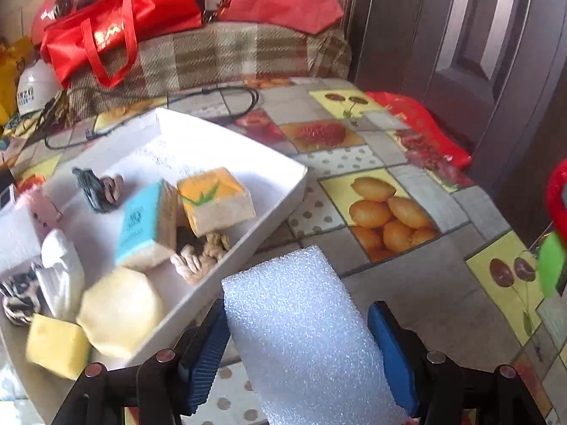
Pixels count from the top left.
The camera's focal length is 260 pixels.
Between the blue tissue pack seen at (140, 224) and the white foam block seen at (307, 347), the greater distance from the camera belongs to the blue tissue pack.
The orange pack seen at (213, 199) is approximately 5.2 cm in width.
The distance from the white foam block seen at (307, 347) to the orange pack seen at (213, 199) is 13.8 cm.
